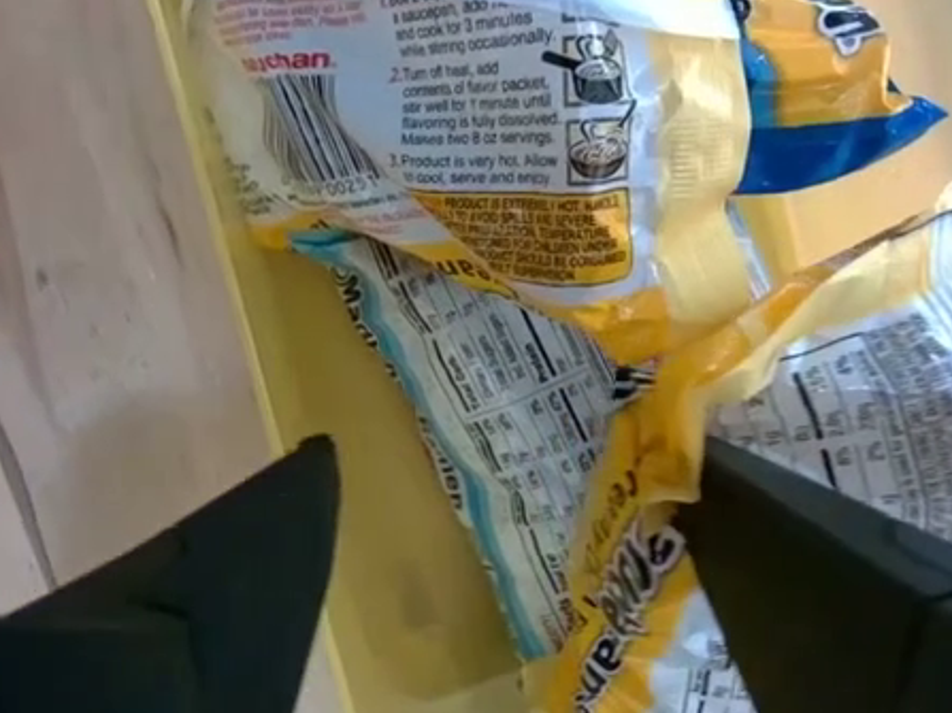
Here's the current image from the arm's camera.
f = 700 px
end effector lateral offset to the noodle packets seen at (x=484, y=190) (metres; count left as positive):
+0.007
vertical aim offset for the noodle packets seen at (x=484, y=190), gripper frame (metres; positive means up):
+0.042
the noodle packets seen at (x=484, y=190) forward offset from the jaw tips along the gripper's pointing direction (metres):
0.009
